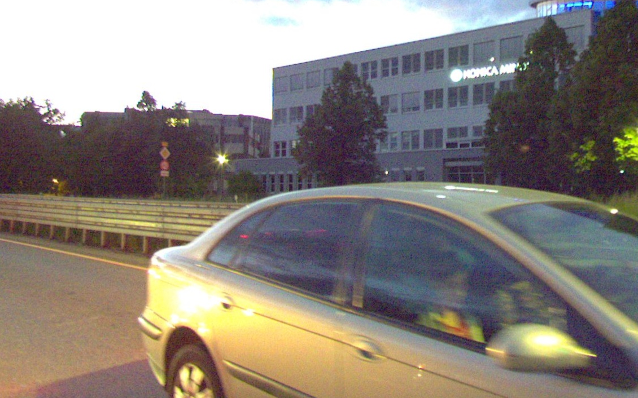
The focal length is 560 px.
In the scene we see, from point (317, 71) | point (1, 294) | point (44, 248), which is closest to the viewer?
point (1, 294)

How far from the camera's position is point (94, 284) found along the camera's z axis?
9.05 m

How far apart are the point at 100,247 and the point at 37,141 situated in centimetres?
4710

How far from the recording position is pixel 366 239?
3.59 meters

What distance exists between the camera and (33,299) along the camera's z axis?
810 cm

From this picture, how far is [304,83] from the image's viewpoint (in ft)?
208

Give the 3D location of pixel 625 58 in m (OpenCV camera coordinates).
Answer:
(15.66, -6.96, 26.88)

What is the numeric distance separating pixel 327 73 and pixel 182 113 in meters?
15.9

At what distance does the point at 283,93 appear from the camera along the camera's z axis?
6583 centimetres

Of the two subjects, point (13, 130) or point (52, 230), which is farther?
point (13, 130)

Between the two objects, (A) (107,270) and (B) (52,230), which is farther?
(B) (52,230)

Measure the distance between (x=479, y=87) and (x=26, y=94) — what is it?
2141 inches

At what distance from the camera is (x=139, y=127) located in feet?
222

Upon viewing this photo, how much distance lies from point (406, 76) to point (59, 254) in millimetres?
45342

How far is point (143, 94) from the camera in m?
68.1

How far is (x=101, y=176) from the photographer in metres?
68.1

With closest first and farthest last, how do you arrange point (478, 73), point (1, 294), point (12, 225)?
1. point (1, 294)
2. point (12, 225)
3. point (478, 73)

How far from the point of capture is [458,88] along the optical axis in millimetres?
50054

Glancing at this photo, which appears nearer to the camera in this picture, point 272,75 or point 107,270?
point 107,270

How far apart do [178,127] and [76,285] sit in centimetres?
4612

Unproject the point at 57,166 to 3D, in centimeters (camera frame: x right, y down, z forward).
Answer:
(-2530, -322, 5908)

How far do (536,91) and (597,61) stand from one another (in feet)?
17.7

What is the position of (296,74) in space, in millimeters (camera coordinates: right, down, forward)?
(-2260, -13757, 64276)
